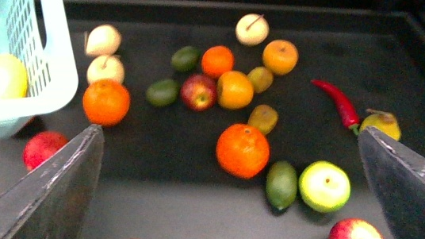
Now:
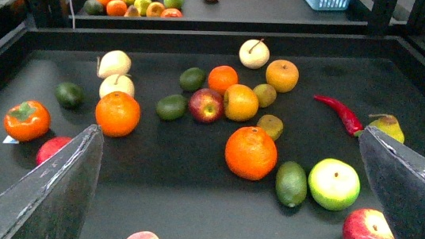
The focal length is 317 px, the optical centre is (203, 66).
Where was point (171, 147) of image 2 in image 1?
[162, 137]
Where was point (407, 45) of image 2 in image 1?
[416, 24]
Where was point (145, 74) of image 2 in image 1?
[136, 49]
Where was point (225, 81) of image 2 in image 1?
[220, 64]
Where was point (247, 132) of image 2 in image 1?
[240, 132]
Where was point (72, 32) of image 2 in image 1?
hidden
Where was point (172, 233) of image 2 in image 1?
[161, 234]
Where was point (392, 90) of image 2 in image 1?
[394, 75]
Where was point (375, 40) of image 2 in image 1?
[382, 16]
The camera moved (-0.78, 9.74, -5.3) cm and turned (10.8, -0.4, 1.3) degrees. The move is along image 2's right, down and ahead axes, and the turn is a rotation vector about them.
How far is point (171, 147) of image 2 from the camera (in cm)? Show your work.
In image 1: (162, 137)
Lens distortion: small
Without the rotation = (162, 137) rotated by (-10.8, 0.4, -1.3) degrees = (164, 204)
Shift in y = 204 - 147 = 57 px
Pixels from centre = 204 - 66 = 138 px
Depth = (focal length × move down - pixels from centre × move ahead) / shift = (317 × 9.74 - 138 × (-5.3)) / 57 = (3087.58 - (-731.4)) / 57 = 3818.98 / 57 = 67.0 cm
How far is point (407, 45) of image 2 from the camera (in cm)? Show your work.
In image 1: (416, 24)
Lens distortion: small
Without the rotation = (416, 24) rotated by (-10.8, 0.4, -1.3) degrees = (417, 79)
Shift in y = 79 - 45 = 34 px
Pixels from centre = 79 - 66 = 13 px
Depth = (focal length × move down - pixels from centre × move ahead) / shift = (317 × 9.74 - 13 × (-5.3)) / 34 = (3087.58 - (-68.9)) / 34 = 3156.48 / 34 = 92.8 cm
